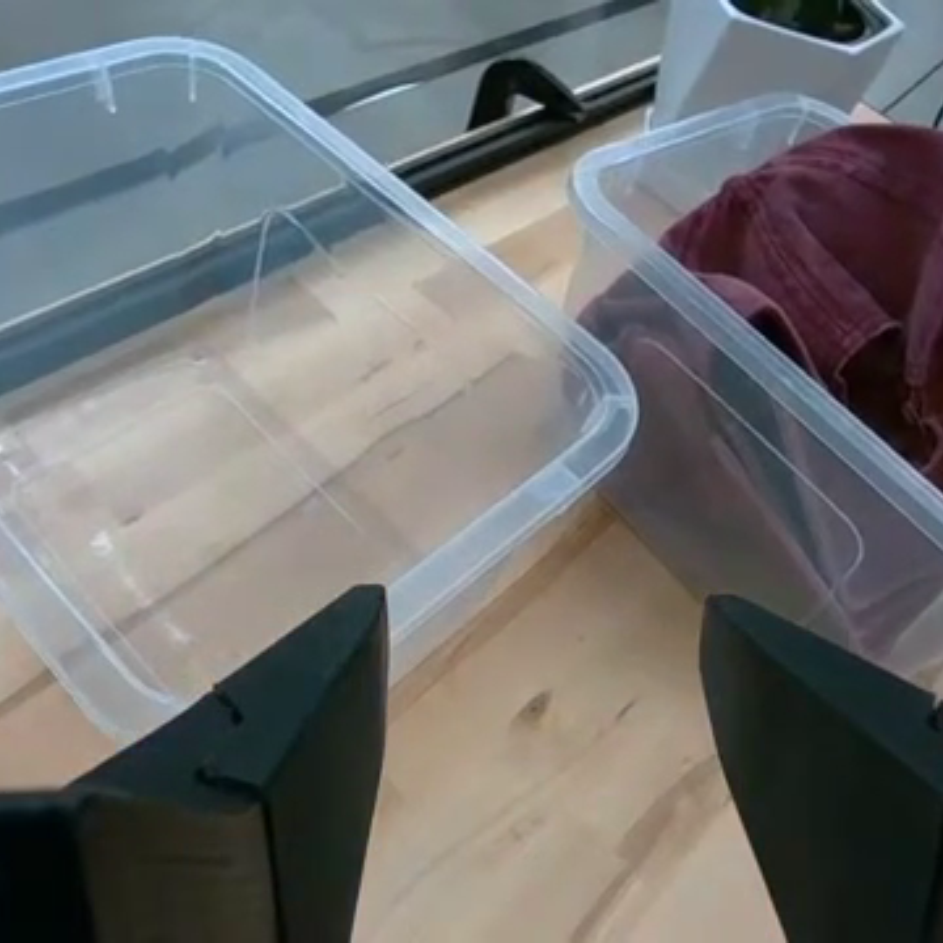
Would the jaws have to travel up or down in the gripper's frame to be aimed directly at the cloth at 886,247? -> Up.
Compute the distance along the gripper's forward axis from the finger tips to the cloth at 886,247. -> Roughly 28.0 cm.
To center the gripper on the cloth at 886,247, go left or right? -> Right.
